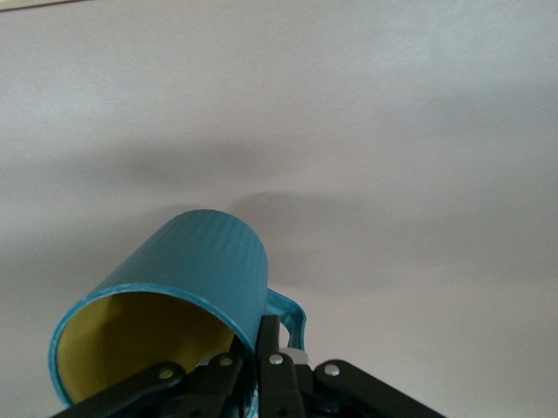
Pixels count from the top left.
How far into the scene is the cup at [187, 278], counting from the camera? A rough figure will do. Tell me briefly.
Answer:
The camera sees the cup at [187, 278] at a depth of 13 cm.
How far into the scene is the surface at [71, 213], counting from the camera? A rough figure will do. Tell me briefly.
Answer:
The camera sees the surface at [71, 213] at a depth of 27 cm.
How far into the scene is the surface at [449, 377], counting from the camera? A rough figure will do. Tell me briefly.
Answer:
The camera sees the surface at [449, 377] at a depth of 31 cm.
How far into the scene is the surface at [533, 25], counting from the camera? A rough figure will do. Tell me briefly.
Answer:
The camera sees the surface at [533, 25] at a depth of 22 cm.
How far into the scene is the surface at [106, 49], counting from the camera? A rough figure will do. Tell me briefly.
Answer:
The camera sees the surface at [106, 49] at a depth of 23 cm.
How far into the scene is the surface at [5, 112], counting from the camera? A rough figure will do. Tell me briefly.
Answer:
The camera sees the surface at [5, 112] at a depth of 25 cm.
